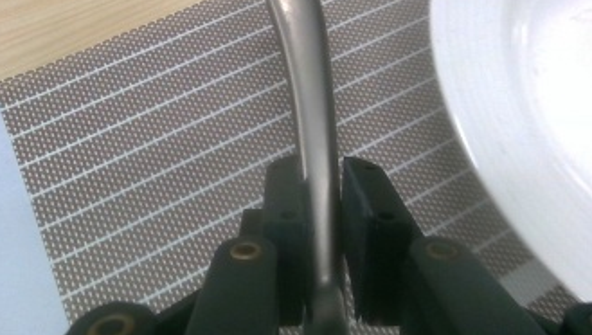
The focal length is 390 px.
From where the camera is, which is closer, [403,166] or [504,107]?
[504,107]

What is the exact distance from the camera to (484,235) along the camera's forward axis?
0.139m

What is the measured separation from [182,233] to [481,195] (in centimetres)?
10.8

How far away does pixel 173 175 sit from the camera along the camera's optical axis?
0.140 metres

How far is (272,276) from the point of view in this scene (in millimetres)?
65

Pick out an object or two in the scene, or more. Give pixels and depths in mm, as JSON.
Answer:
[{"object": "metal utensil handle", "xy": [312, 119], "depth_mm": 98}]

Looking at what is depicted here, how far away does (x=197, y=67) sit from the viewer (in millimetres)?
152

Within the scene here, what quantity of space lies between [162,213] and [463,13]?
12.1cm

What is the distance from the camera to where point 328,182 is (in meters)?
0.096

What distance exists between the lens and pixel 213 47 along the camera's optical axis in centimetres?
15.5

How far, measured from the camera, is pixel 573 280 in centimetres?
10.2

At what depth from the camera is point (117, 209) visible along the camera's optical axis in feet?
0.444

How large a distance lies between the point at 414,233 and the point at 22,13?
0.200m

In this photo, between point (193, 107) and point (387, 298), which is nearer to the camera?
point (387, 298)

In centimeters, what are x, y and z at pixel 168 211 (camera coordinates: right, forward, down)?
(-4.5, 13.6, 1.6)

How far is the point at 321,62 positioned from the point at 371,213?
0.046 meters

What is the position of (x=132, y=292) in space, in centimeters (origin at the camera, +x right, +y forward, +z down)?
(-5.4, 12.8, 4.1)
